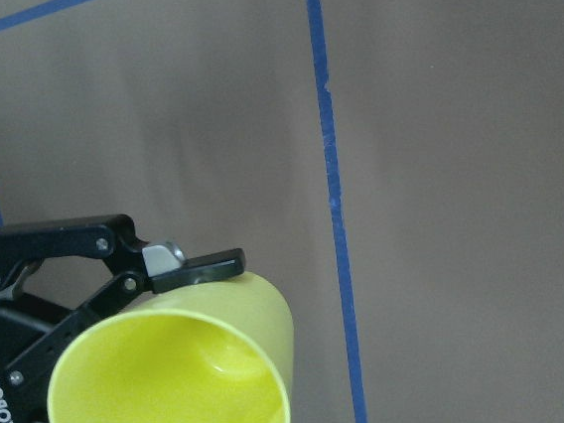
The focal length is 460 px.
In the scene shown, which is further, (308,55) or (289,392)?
(308,55)

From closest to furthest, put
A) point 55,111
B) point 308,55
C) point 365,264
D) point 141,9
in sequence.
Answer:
point 308,55 → point 365,264 → point 141,9 → point 55,111

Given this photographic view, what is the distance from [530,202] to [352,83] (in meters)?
0.129

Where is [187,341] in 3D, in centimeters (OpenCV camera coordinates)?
(-4.4, 6.0, 21.4)

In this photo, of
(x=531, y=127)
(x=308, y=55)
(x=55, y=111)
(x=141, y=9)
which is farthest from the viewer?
(x=55, y=111)

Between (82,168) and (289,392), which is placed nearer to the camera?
(289,392)

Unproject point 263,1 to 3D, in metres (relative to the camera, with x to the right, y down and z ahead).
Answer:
(-0.012, -0.140, 0.301)

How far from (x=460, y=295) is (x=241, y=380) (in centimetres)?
16.4

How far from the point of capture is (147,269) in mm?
189

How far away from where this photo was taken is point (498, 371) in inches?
11.85

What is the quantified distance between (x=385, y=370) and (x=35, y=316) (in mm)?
241

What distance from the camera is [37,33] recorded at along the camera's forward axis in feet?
1.299

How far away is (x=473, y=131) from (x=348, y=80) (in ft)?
0.274

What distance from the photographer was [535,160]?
258mm

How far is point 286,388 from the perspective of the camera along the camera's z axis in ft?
0.507

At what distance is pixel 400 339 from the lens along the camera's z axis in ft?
1.067

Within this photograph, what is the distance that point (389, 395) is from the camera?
1.119ft

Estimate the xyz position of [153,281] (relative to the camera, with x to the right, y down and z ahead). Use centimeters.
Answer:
(-5.3, 2.9, 18.9)

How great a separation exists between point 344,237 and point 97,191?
0.231 meters

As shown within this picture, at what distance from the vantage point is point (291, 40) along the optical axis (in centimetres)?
30.0

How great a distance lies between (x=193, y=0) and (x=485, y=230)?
0.252 meters

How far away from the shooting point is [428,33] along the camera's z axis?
0.265m
